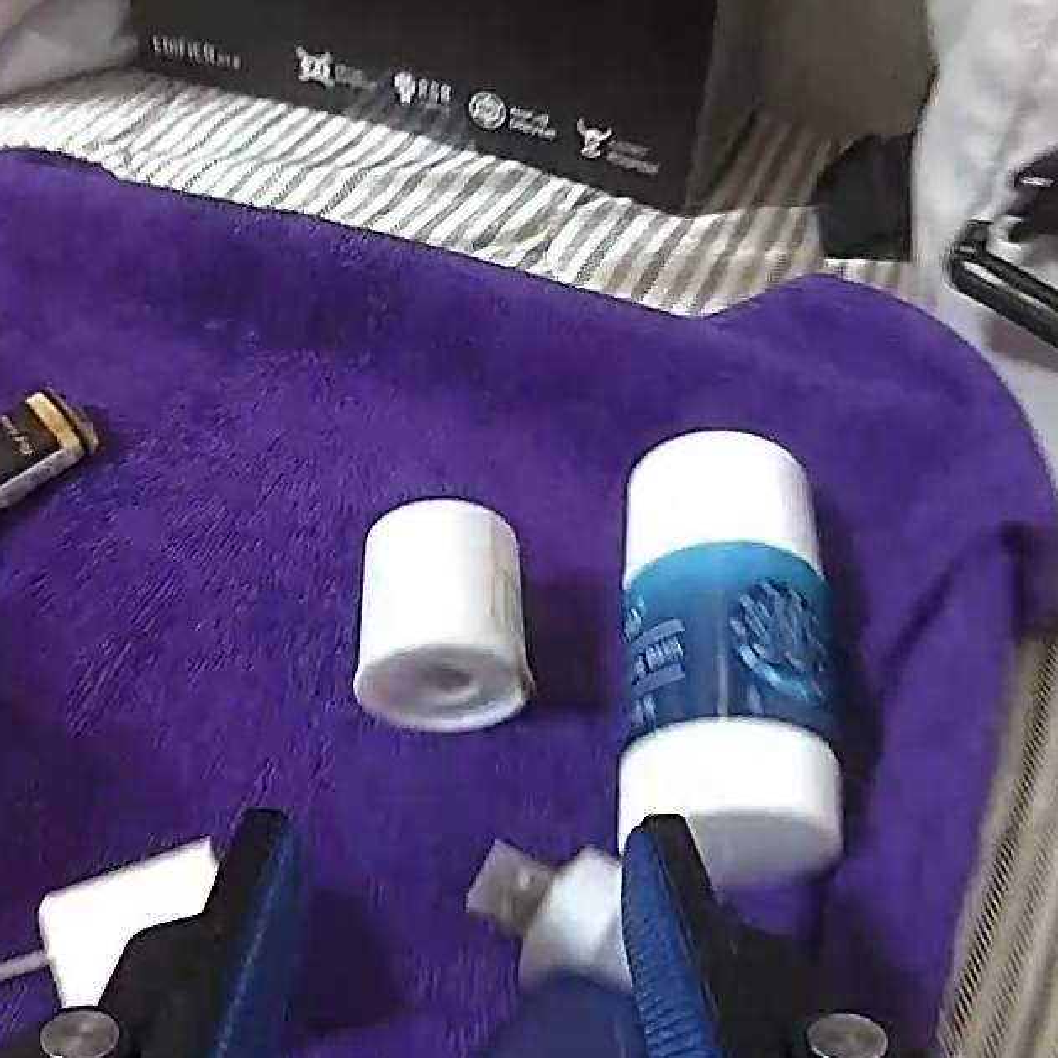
Is the white roll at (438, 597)'s pixel column index in the image higher than the smooth white cylinder at (727, 751)'s? no
To get the smooth white cylinder at (727, 751) sliding toward the white roll, which side of it do I hit, right or left, camera view? right
